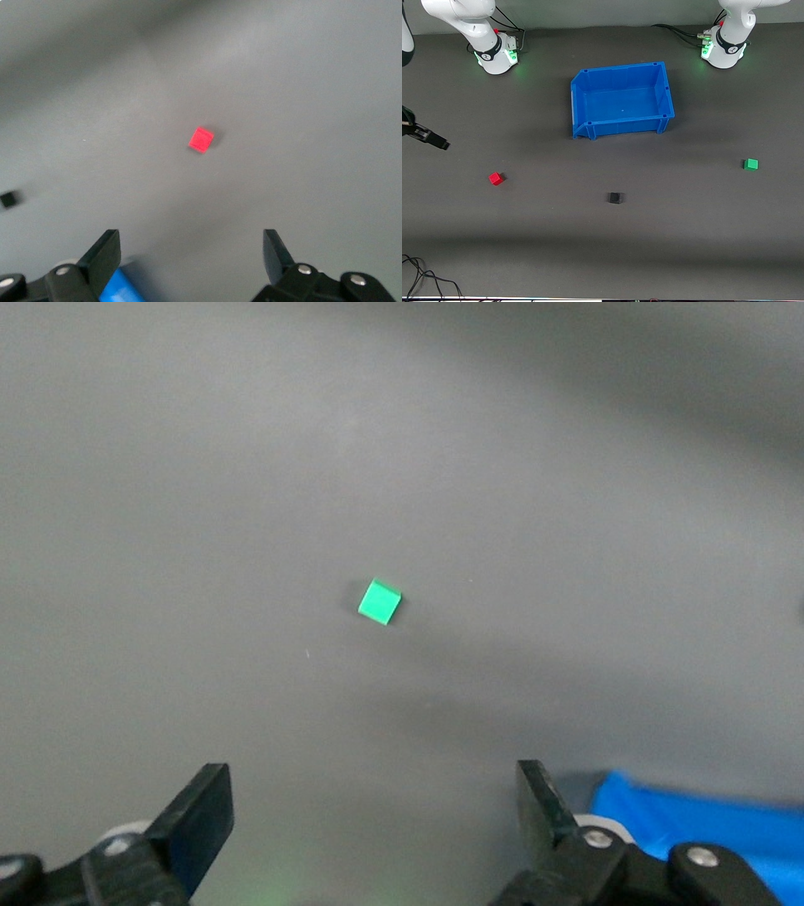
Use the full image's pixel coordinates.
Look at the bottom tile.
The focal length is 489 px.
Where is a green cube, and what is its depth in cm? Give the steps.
Pixel: (379, 602)
Edge pixels: (372, 618), (387, 586)
Apparent span = √((387 − 372)² + (618 − 586)²) = 35 px
Real span ≈ 4.1 cm
Distance from the camera = focal length × real span / apparent span = 489 × 4.1 / 35 = 57.3 cm
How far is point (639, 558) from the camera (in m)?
0.56
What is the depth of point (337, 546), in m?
0.56
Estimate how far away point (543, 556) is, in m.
0.56
